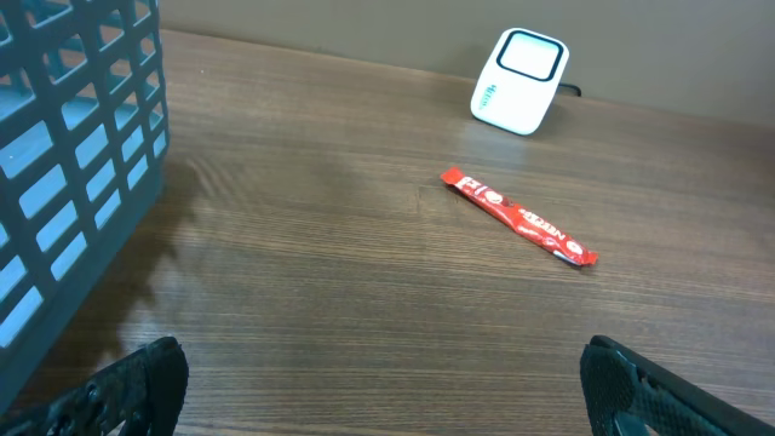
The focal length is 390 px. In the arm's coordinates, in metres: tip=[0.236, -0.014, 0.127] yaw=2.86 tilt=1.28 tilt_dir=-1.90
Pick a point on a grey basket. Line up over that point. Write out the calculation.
Grey basket: at (85, 131)
Going straight down, the gripper lands: below the image
Offset right in the image ≈ -0.147 m
Offset up in the image ≈ 0.122 m
Image right, in the arm's axes = (cos(yaw), sin(yaw)) = (cos(2.86), sin(2.86)) = (-0.961, 0.278)
Image up, in the arm's axes = (-sin(yaw), cos(yaw)) = (-0.278, -0.961)
Move = offset right × image right + offset up × image up = -0.147 × (-0.961, 0.278) + 0.122 × (-0.278, -0.961) = (0.107, -0.158) m
New position = tip + move = (0.236, -0.014) + (0.107, -0.158) = (0.343, -0.172) m
Distance to move = √(0.107² + (-0.158)²) = 0.191 m
Lined up to begin with (within 0.02 m)? 0.191 ≥ 0.02, so no
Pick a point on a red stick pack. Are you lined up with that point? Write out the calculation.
Red stick pack: at (526, 223)
Going straight down, the gripper lands: below the image
Offset right in the image ≈ 0.148 m
Offset up in the image ≈ 0.214 m
Image right, in the arm's axes = (cos(yaw), sin(yaw)) = (cos(2.86), sin(2.86)) = (-0.961, 0.278)
Image up, in the arm's axes = (-sin(yaw), cos(yaw)) = (-0.278, -0.961)
Move = offset right × image right + offset up × image up = 0.148 × (-0.961, 0.278) + 0.214 × (-0.278, -0.961) = (-0.202, -0.165) m
New position = tip + move = (0.236, -0.014) + (-0.202, -0.165) = (0.034, -0.179) m
Distance to move = √((-0.202)² + (-0.165)²) = 0.261 m
Lined up (within 0.02 m)? 0.261 ≥ 0.02, so no
